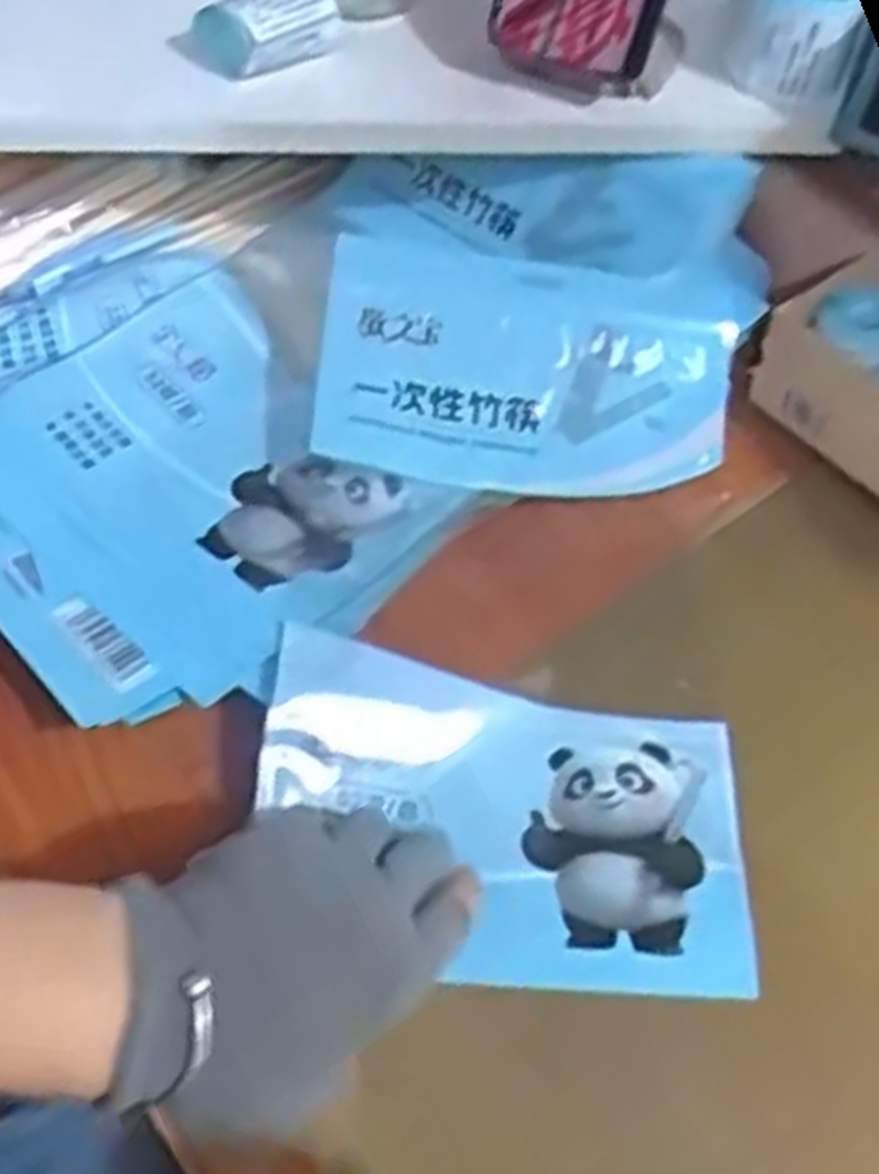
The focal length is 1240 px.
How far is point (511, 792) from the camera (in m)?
0.476
